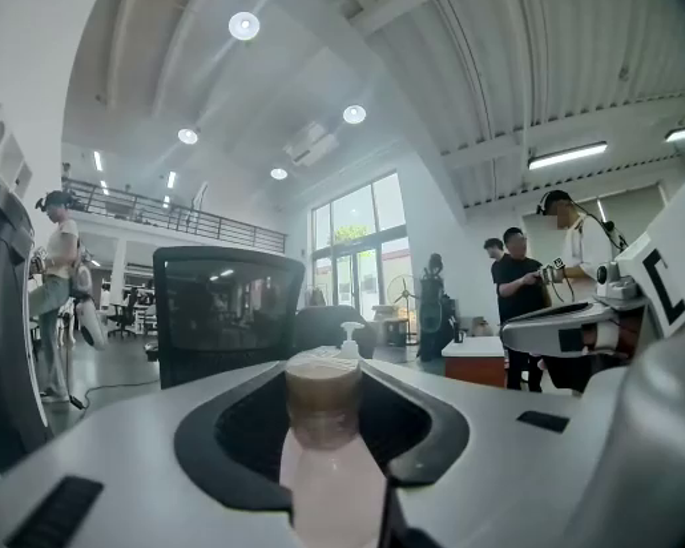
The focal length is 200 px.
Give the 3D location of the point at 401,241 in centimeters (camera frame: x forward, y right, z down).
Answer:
(509.2, 152.5, -83.7)

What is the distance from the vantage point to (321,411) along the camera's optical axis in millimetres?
82

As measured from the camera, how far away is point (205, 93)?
302.7 centimetres

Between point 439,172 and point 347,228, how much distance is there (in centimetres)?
406.6

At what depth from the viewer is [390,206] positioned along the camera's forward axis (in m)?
5.316

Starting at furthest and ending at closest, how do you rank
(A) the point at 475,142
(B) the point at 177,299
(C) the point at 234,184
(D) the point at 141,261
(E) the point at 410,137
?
(C) the point at 234,184 → (D) the point at 141,261 → (A) the point at 475,142 → (E) the point at 410,137 → (B) the point at 177,299

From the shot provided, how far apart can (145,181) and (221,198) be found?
91.60 inches

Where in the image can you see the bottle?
(330, 482)

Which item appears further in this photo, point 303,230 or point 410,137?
point 303,230

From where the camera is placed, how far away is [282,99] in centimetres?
367.1

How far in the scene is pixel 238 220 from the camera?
19.421ft

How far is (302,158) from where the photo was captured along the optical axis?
196.98 inches

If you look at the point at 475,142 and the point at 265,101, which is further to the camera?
the point at 265,101

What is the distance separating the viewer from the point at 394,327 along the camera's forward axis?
4.090 meters

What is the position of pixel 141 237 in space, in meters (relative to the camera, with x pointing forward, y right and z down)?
(3.488, -4.853, -0.833)

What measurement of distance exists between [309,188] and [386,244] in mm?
3283

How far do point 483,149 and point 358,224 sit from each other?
4.207 meters

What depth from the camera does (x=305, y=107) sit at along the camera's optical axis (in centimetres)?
397.7
